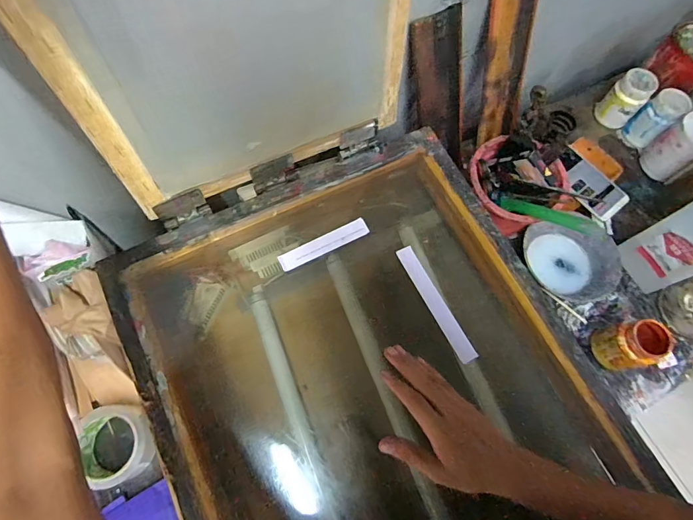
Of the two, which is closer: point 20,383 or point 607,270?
point 20,383

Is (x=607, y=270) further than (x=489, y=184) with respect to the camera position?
Yes

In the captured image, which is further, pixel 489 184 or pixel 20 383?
pixel 489 184

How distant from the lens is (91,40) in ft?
1.062

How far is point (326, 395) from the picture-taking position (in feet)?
1.991

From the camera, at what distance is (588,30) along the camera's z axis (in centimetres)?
96.2

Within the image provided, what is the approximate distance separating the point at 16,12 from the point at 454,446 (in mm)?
522

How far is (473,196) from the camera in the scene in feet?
1.920

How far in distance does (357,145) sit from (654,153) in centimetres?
62.4

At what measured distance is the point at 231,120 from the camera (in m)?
0.454

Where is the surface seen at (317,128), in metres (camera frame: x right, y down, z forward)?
(-0.037, -0.171, 0.525)

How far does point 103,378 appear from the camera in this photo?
0.624 meters

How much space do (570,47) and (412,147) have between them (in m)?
0.689

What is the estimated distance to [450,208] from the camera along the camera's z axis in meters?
0.607

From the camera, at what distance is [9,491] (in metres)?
0.180

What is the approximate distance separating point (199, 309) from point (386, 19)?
45.6 centimetres

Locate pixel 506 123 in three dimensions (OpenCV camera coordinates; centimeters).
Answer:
(30.9, -26.3, 77.7)

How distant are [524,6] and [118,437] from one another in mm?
900

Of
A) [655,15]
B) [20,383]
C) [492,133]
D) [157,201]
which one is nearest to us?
[20,383]

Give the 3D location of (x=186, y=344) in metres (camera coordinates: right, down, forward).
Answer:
(-0.229, 0.121, 0.584)

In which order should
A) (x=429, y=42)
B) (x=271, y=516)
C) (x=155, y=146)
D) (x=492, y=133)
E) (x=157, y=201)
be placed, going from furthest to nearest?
(x=492, y=133) > (x=429, y=42) > (x=271, y=516) > (x=157, y=201) > (x=155, y=146)

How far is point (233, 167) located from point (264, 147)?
0.153 ft

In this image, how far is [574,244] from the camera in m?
0.706
